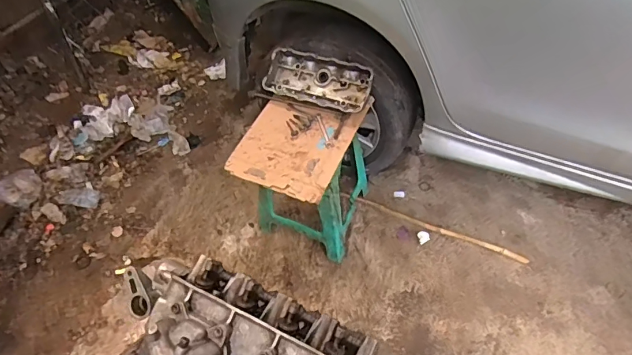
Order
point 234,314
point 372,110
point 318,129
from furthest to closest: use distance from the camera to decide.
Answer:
point 372,110 → point 318,129 → point 234,314

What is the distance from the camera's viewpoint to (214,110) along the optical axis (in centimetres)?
187.2

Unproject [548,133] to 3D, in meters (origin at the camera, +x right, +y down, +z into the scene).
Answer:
(0.623, -0.118, 1.189)

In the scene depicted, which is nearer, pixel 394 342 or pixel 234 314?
pixel 234 314

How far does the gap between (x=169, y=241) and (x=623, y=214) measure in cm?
158.6

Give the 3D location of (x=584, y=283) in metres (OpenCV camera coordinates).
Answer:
(0.877, 0.347, 1.450)

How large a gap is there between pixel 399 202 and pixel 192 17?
115.8 centimetres

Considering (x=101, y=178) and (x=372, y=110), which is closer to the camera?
(x=372, y=110)

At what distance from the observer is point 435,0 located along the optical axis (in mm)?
1095

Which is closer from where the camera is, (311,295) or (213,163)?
(311,295)

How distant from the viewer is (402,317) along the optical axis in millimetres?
1406

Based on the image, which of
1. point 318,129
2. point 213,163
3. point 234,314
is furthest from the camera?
point 213,163

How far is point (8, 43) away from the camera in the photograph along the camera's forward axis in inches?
61.95

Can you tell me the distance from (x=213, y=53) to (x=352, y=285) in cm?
120.8

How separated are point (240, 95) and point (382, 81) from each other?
30.95 inches

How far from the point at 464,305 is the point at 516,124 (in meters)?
0.593

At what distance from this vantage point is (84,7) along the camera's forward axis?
173.7 cm

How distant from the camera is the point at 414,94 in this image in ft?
4.510

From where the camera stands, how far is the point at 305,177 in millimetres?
1158

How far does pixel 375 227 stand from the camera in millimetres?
1580

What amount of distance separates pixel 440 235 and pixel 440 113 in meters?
0.480

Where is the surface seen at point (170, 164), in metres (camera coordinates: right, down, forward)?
(-0.563, -0.050, 1.723)

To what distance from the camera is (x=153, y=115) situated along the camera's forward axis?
182.4cm
